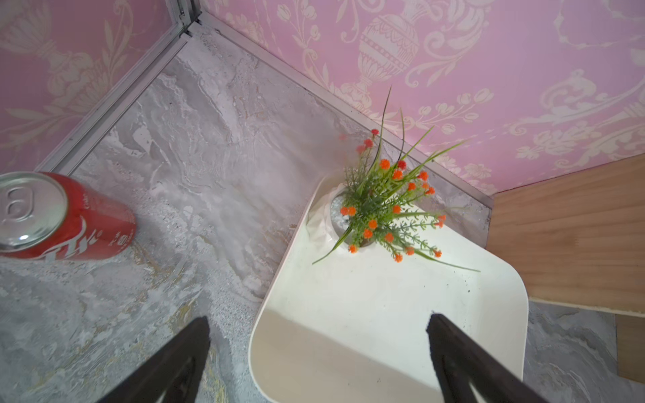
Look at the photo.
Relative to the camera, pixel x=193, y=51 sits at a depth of 351 mm.
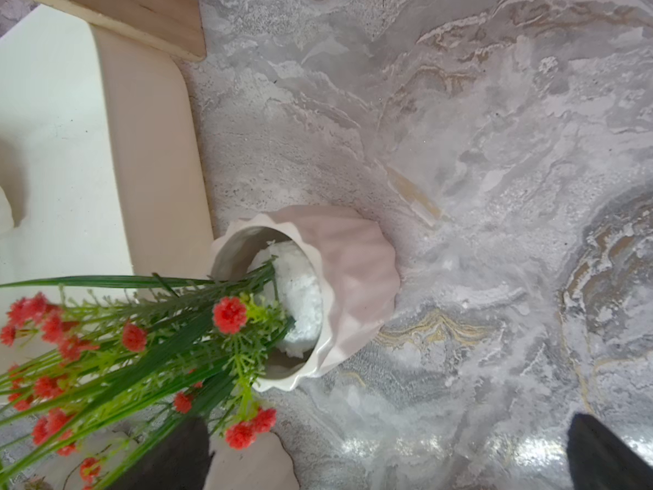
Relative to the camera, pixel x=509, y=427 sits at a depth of 212 mm.
